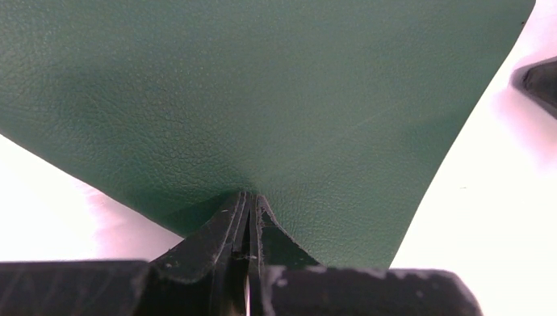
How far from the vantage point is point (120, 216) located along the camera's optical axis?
5.32 inches

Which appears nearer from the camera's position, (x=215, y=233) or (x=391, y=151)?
(x=215, y=233)

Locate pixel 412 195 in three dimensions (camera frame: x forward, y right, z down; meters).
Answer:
(0.188, 0.070, 0.020)

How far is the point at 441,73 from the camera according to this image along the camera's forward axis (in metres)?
0.19

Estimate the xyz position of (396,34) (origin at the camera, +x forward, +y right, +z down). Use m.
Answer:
(0.172, 0.057, -0.060)

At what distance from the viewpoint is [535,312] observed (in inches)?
9.54

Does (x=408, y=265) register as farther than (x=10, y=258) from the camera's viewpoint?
Yes

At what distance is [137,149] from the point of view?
5.17 inches

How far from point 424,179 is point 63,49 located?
176 mm

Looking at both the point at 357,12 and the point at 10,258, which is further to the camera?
the point at 357,12

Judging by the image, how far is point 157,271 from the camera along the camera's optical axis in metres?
0.04

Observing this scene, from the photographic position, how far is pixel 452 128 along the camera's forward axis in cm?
19.4

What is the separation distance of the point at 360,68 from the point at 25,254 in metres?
0.16

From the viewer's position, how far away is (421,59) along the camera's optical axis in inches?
7.08

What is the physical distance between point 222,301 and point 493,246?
0.21m

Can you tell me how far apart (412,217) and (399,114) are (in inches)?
2.21

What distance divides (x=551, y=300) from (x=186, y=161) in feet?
0.88

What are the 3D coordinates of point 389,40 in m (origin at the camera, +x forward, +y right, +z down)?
(0.171, 0.053, -0.056)

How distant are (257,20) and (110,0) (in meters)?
0.06

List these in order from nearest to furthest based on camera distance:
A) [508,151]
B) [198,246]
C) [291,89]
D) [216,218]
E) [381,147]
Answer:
[198,246]
[216,218]
[291,89]
[381,147]
[508,151]

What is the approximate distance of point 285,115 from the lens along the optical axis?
15.4cm

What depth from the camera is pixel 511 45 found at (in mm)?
202

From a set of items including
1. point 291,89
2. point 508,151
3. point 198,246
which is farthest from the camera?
point 508,151
